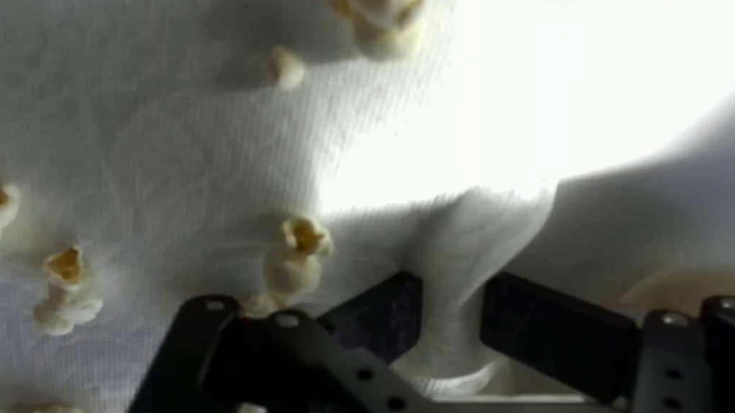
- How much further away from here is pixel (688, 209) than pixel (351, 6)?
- 0.028 m
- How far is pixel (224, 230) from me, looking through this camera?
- 0.138 m
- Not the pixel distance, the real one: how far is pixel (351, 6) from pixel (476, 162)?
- 0.047 m
